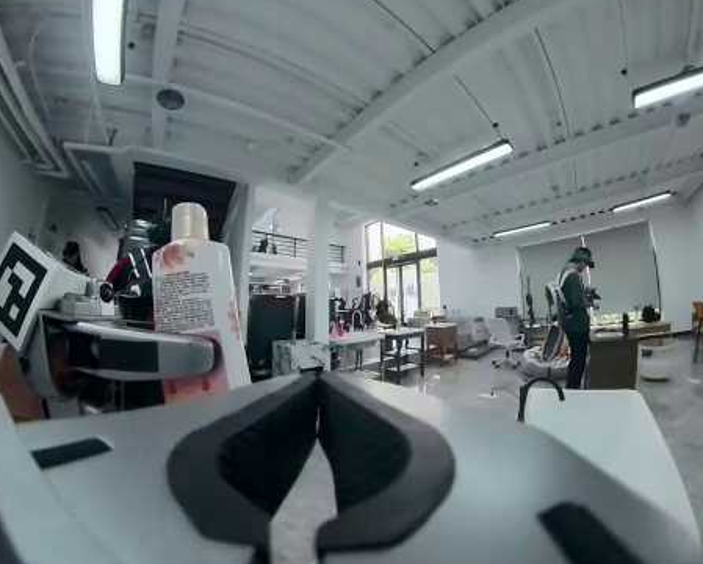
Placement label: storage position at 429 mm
**Looking at this photo, is the spot at column 423, row 105 farther from the camera than the spot at column 190, row 321? Write 1 for yes and 0 for no.**
1

**Tell me the distance between the camera and the bottle at column 198, row 304.**
0.16 m

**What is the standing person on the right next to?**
The person is standing next to a brown desk.

**Depth reading at the spot at column 227, row 204?**
3.06 m

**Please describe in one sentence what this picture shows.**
A wide-angle view from a gripper shows a spacious room with a white ceiling, strip lights, desks and tables, a white bottle with pinkish markings at the left, and a person standing at the right.

**Distance of the spot at column 248, row 68 from the lens?**
1.33 m

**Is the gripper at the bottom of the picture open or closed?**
The gripper is closed, with its tips touching.

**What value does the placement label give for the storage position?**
429 mm

